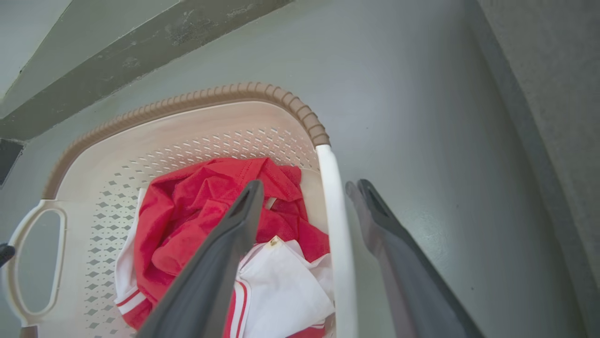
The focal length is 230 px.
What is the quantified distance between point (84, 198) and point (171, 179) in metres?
0.084

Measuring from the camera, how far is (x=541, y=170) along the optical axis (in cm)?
14.6

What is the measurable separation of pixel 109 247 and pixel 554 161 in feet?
1.233

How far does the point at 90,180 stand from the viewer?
0.218 metres

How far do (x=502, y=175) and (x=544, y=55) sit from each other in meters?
0.098

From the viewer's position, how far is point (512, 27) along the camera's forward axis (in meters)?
0.157

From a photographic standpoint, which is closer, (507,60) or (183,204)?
(507,60)

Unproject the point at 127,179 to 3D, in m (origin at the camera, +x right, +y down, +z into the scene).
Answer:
(-0.179, 0.011, 0.234)

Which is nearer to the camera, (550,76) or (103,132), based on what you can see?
(550,76)

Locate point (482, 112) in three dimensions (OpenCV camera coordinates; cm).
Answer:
(17.1, -5.3, 21.1)

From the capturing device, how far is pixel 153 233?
0.691ft

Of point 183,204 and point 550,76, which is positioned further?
point 183,204

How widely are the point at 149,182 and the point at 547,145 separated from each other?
0.337 m

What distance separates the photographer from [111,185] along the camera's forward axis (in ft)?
0.751

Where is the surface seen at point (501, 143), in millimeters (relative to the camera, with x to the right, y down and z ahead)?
(183, -22, 203)

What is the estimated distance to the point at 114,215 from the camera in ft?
0.764

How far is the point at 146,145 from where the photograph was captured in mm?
216

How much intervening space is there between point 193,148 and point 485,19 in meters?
0.275

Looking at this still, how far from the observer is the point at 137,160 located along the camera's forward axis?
0.225 m

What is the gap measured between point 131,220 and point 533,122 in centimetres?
36.3

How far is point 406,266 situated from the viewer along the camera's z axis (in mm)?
66
